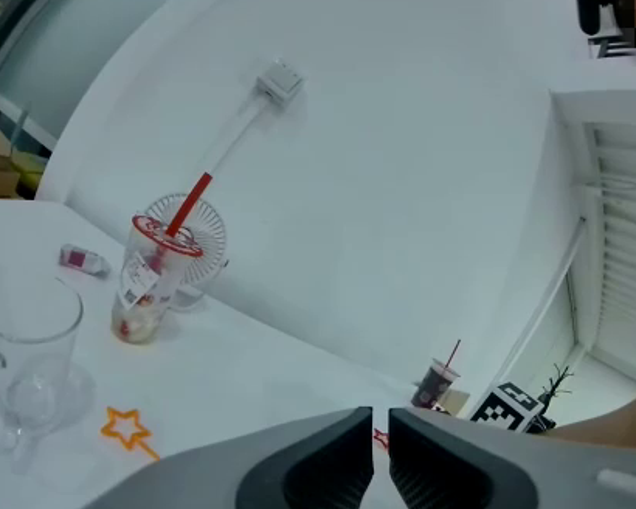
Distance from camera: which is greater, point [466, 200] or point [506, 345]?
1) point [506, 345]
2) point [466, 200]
1
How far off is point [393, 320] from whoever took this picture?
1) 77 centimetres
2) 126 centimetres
1
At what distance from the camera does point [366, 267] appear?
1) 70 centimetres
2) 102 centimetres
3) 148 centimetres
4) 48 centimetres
1
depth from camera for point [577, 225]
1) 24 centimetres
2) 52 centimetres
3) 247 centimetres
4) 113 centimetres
4
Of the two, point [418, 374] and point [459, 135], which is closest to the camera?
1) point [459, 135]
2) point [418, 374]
1
